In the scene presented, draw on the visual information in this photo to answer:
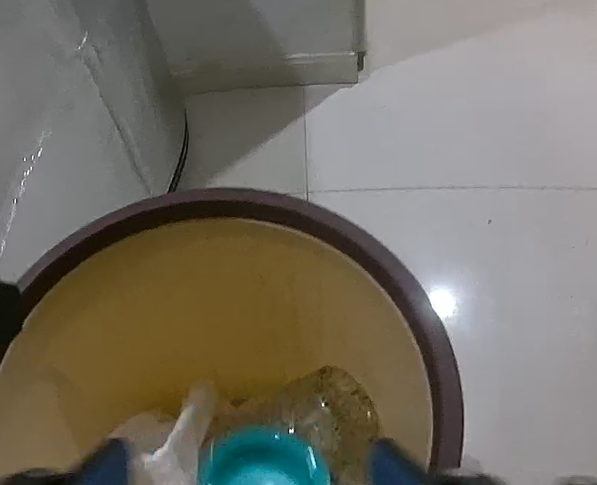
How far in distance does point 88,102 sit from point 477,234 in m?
0.630

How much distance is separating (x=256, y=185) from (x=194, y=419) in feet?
2.121

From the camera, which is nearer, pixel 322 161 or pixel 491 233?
pixel 491 233

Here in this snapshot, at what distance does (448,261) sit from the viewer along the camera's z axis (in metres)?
0.847

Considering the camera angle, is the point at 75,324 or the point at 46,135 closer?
the point at 75,324

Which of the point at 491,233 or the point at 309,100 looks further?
the point at 309,100

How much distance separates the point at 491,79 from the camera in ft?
3.613

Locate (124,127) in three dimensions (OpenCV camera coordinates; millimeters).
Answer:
(-250, -173, 751)

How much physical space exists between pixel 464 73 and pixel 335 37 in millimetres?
301

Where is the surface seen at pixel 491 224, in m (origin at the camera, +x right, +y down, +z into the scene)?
(0.327, -0.036, 0.882)

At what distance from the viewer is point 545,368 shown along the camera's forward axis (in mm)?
733

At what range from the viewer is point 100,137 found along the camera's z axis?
67.7cm

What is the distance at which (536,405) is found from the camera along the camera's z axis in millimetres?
703

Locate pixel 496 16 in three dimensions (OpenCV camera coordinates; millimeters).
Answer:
(511, -592, 1248)

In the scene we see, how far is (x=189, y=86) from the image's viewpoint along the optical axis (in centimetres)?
109.5

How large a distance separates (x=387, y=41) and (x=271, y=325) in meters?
1.012

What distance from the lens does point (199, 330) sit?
360 mm

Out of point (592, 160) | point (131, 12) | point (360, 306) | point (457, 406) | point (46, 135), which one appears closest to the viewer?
point (457, 406)

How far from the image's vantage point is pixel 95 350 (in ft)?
1.072

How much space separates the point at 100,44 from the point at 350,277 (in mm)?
573

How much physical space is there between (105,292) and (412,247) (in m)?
0.632

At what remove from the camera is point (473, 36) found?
3.924 ft

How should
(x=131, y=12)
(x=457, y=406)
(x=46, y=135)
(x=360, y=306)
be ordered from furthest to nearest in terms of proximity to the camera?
(x=131, y=12), (x=46, y=135), (x=360, y=306), (x=457, y=406)
